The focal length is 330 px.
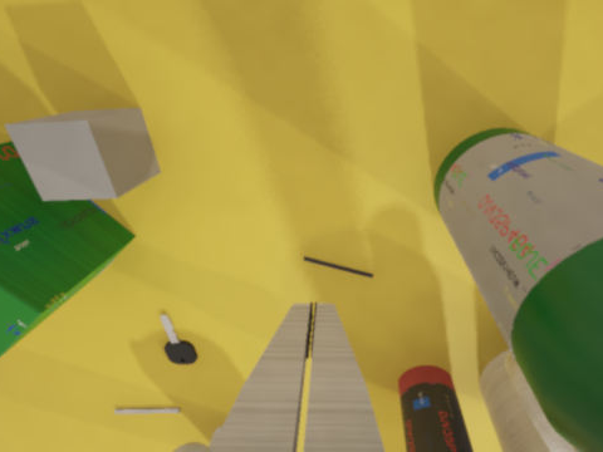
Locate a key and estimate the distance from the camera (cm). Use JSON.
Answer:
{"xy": [176, 345], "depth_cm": 26.9}

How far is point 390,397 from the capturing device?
0.879 feet

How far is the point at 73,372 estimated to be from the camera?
30.8 centimetres

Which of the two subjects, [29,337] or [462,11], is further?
[29,337]

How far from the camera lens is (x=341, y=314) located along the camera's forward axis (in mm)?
234

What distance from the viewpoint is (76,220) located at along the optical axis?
0.204m

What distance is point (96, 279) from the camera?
0.826 feet

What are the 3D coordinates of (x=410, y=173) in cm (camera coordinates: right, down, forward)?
(6.3, -3.0, 17.8)

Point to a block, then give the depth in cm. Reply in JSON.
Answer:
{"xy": [86, 153], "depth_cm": 16.0}

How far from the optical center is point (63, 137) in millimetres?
158

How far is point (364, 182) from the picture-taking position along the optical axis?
0.185m

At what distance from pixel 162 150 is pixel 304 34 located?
0.334 ft

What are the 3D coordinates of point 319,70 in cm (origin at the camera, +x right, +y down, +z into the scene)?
(1.0, -7.8, 16.2)

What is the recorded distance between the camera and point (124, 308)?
0.262m

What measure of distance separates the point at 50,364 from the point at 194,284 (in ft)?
0.569

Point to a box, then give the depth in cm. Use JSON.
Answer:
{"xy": [9, 247], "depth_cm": 17.1}

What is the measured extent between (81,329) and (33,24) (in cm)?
21.4

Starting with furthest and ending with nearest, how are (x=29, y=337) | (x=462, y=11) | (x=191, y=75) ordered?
(x=29, y=337) > (x=191, y=75) > (x=462, y=11)

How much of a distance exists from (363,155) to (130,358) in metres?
0.256

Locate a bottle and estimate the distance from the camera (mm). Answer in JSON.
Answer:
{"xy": [599, 293], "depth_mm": 62}

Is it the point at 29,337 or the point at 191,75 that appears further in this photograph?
the point at 29,337
